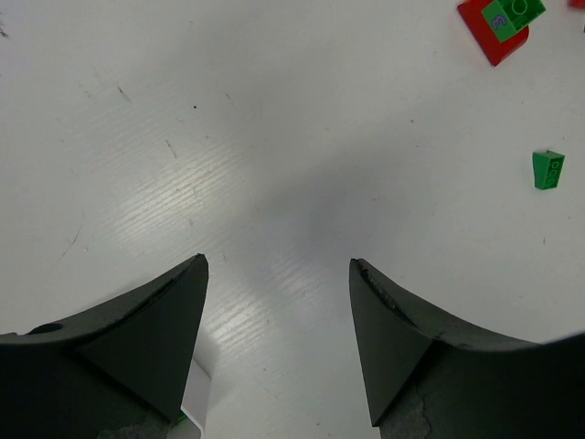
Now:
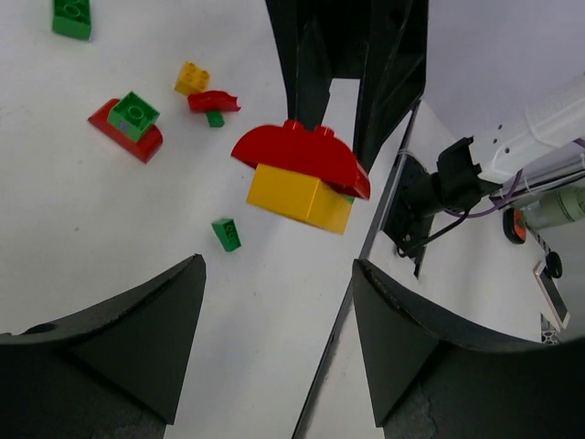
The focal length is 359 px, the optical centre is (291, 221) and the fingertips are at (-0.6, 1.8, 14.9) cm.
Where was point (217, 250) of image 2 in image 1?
[526, 182]
